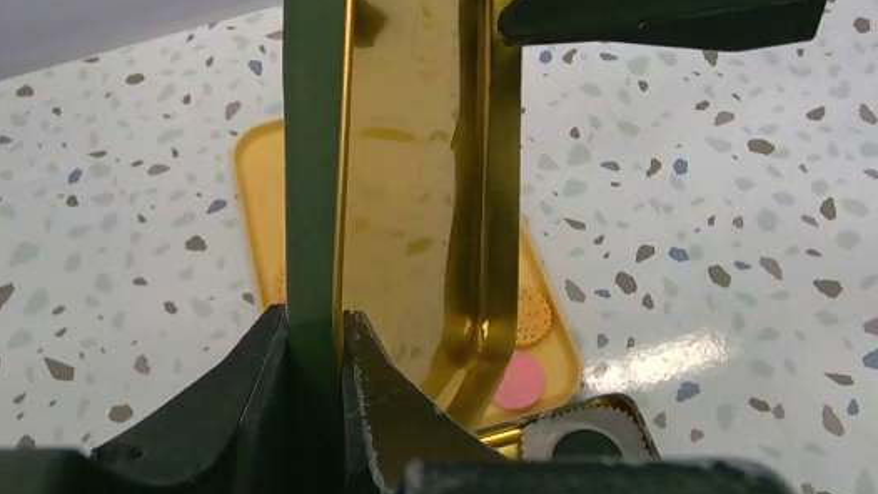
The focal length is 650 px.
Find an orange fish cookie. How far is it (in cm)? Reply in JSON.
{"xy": [534, 311], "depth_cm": 48.6}
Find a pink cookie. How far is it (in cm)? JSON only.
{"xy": [519, 391], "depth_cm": 46.6}
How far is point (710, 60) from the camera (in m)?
0.589
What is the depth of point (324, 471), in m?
0.109
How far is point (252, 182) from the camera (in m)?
0.575
